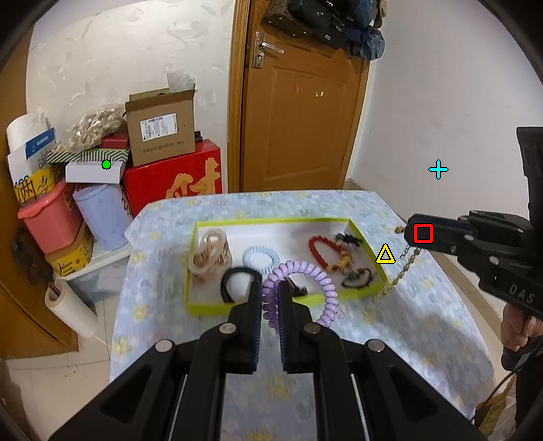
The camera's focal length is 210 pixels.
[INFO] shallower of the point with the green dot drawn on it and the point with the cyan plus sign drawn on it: the point with the green dot drawn on it
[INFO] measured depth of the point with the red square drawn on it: 11.4 centimetres
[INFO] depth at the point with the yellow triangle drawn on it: 35.7 centimetres
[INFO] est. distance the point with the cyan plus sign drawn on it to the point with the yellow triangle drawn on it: 95.9 centimetres
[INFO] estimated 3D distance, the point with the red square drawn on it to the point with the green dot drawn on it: 74.8 centimetres
